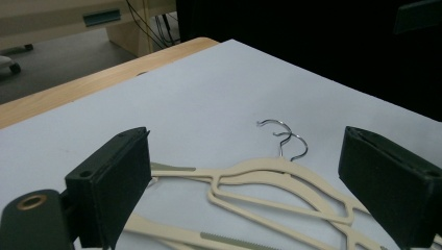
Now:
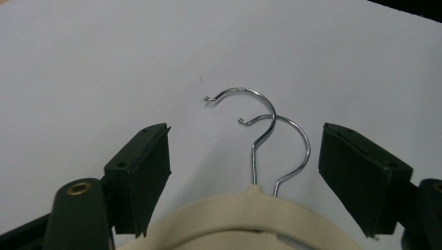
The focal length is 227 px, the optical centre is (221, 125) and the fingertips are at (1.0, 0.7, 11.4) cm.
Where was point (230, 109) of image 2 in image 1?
[269, 128]
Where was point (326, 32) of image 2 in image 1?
[318, 99]
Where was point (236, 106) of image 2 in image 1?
[271, 127]
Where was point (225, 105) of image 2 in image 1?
[266, 126]
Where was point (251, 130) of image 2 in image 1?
[279, 138]
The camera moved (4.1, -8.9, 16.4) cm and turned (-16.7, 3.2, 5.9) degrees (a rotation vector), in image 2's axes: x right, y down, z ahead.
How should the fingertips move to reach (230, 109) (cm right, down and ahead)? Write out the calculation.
Match in image 1: (269, 128)
Lens distortion: small
Without the rotation = (269, 128) rotated by (16.7, -3.2, -5.9) degrees = (254, 56)
Disparity in y = 56 − 109 = -53 px
Pixels from centre = 56 − 125 = -69 px
Depth = (focal length × move down − pixels from centre × move ahead) ÷ disparity = (227 × (-8.9) − (-69) × 16.4) ÷ (-53) = (-2020.3 − (-1131.6)) ÷ (-53) = -888.7 ÷ (-53) = 16.8 cm
Right of the camera = (x − centre x) × depth ÷ focal length = (230 − 221) × 16.8 ÷ 227 = 0.7 cm
Down from the camera = (y − centre y) × depth ÷ focal length = (109 − 125) × 16.8 ÷ 227 = -1.2 cm
Offset = (right, down, depth) − fingertips = (0.7, -1.2, 16.8) − (1.0, 0.7, 11.4) = (-0.3, -1.9, 5.4) cm
Is that point where the fingertips would close? no
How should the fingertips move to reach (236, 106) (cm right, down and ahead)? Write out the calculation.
Match in image 1: (271, 127)
Lens distortion: small
Without the rotation = (271, 127) rotated by (16.7, -3.2, -5.9) degrees = (256, 55)
Disparity in y = 55 − 106 = -51 px
Pixels from centre = 55 − 125 = -70 px
Depth = (focal length × move down − pixels from centre × move ahead) ÷ disparity = (227 × (-8.9) − (-70) × 16.4) ÷ (-51) = (-2020.3 − (-1148)) ÷ (-51) = -872.3 ÷ (-51) = 17.1 cm
Right of the camera = (x − centre x) × depth ÷ focal length = (236 − 221) × 17.1 ÷ 227 = 1.1 cm
Down from the camera = (y − centre y) × depth ÷ focal length = (106 − 125) × 17.1 ÷ 227 = -1.4 cm
Offset = (right, down, depth) − fingertips = (1.1, -1.4, 17.1) − (1.0, 0.7, 11.4) = (0.1, -2.1, 5.7) cm
Is that point where the fingertips would close? no
